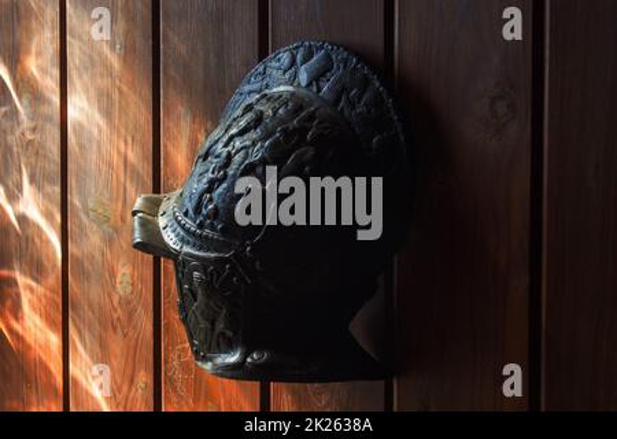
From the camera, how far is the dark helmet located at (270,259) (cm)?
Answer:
~108.4 centimetres
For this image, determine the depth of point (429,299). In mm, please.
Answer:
~1206 millimetres
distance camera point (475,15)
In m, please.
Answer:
~1.184 metres
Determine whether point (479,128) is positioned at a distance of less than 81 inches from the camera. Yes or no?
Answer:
Yes
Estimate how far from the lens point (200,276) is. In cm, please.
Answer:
~110.1 centimetres
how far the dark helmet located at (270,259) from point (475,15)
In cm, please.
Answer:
~34.6 centimetres
